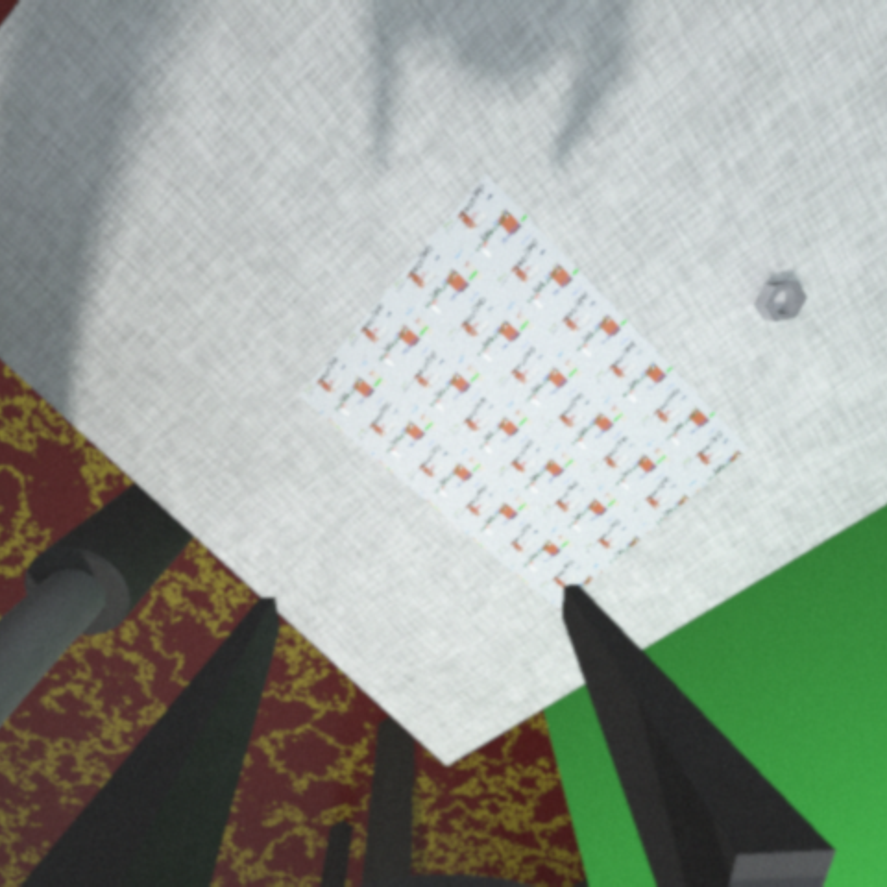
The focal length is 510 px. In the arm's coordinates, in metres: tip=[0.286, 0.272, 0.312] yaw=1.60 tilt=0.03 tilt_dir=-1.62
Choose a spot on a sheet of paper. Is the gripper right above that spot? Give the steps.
Sheet of paper: at (522, 400)
Where the gripper would land: (424, 397)
Gap right in the picture: about 0.077 m
Gap up in the picture: about -0.004 m
Picture right, in the arm's axes = (cos(yaw), sin(yaw)) = (cos(1.60), sin(1.60)) = (-0.029, 1.000)
Picture up, in the arm's axes = (-sin(yaw), cos(yaw)) = (-1.000, -0.029)
Move = gap right * picture right + gap up * picture up = 0.077 * (-0.029, 1.000) + (-0.004) * (-1.000, -0.029) = (0.002, 0.077) m
Target = tip + move = (0.286, 0.272) + (0.002, 0.077) = (0.288, 0.349) m
Length of the move = sqrt(0.002^2 + 0.077^2) = 0.077 m
Lined up (within 0.02 m)? 0.077 >= 0.02, so no
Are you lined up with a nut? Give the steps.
Nut: at (789, 305)
Where the gripper would land: (424, 397)
Gap right in the picture: about 0.267 m
Gap up in the picture: about 0.063 m
Picture right, in the arm's axes = (cos(yaw), sin(yaw)) = (cos(1.60), sin(1.60)) = (-0.029, 1.000)
Picture up, in the arm's axes = (-sin(yaw), cos(yaw)) = (-1.000, -0.029)
Move = gap right * picture right + gap up * picture up = 0.267 * (-0.029, 1.000) + 0.063 * (-1.000, -0.029) = (-0.071, 0.265) m
Target = tip + move = (0.286, 0.272) + (-0.071, 0.265) = (0.215, 0.537) m
Length of the move = sqrt((-0.071)^2 + 0.265^2) = 0.274 m
Lined up (within 0.02 m)? 0.274 >= 0.02, so no
